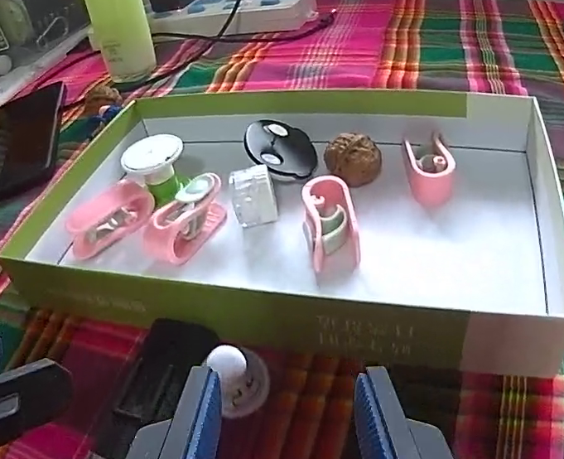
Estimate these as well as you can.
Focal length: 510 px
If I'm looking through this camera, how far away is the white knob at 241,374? The depth is 15.8 centimetres.
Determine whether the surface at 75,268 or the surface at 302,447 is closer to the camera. The nearer one is the surface at 302,447.
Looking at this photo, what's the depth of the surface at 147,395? 16.4 centimetres, roughly.
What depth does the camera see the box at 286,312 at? Around 17.3 centimetres.
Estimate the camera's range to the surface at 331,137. 28.7 centimetres from the camera.
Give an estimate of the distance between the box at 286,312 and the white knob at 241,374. I'd say 2.8 centimetres.
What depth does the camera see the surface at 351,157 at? Roughly 24.4 centimetres.
